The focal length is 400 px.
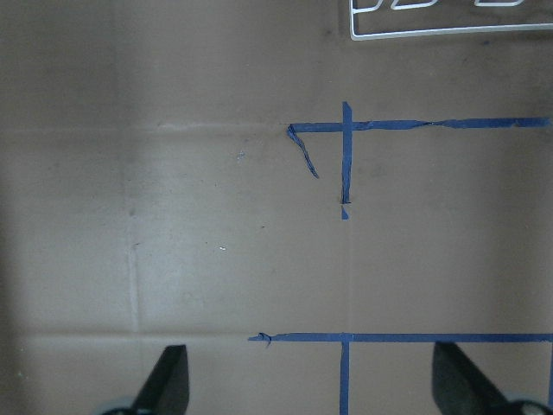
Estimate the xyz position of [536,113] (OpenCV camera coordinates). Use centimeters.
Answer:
(27.4, -10.0, 42.6)

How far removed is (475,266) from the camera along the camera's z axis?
17.66 inches

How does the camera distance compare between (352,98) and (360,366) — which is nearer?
(352,98)

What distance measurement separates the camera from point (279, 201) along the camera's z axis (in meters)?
0.451

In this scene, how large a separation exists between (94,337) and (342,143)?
0.371m

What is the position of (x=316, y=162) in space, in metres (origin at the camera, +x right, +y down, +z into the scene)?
(0.042, -0.050, 0.444)

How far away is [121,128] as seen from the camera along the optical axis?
45.0 centimetres

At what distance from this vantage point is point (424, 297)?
0.456 meters

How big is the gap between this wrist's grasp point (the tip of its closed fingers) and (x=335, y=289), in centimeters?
30.6

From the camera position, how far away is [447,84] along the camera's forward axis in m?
0.427

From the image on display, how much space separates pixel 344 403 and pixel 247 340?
0.138 metres

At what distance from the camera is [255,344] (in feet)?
1.552

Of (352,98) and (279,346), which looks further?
(279,346)

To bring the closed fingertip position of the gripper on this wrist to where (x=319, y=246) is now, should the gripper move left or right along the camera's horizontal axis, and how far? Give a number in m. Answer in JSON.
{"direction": "right", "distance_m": 0.035}

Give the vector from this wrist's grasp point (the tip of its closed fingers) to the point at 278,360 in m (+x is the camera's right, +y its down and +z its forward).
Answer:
(-0.011, 0.123, 0.314)

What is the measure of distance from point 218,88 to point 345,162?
0.161m

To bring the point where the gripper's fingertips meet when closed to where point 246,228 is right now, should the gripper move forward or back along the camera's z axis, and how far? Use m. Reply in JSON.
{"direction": "forward", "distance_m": 0.297}

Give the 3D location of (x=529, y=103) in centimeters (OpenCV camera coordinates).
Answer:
(26.6, -11.1, 42.5)

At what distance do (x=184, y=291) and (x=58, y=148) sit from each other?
218 mm

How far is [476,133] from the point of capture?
0.431 meters

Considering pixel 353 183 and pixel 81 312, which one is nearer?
pixel 353 183

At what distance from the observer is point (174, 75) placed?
17.33 inches

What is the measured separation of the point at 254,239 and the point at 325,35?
234 millimetres

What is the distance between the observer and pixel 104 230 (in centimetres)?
46.5

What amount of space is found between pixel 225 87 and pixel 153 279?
0.234 metres
